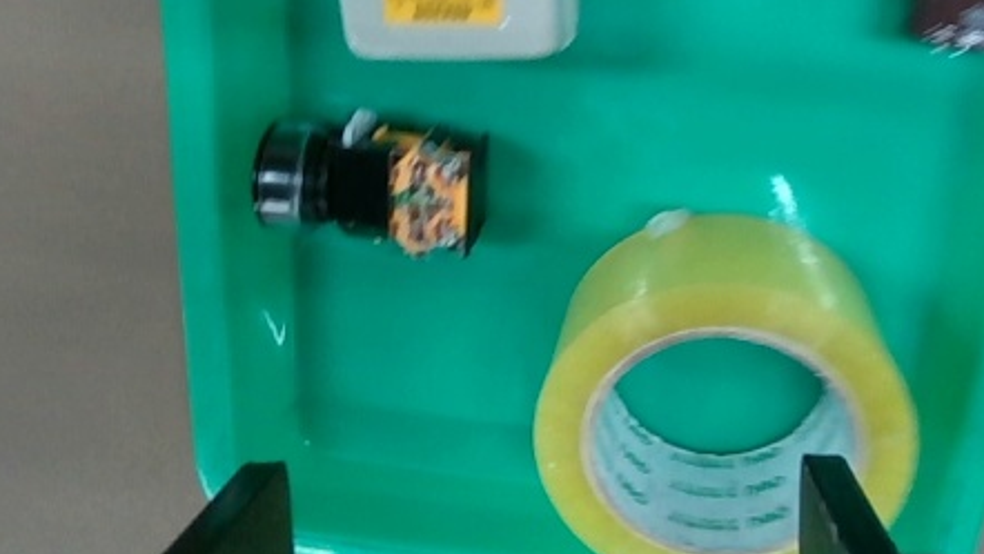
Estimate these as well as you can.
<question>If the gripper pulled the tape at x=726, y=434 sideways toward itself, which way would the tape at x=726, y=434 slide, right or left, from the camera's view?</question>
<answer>Left.</answer>
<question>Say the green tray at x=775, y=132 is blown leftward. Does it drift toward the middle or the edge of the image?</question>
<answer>The middle.</answer>
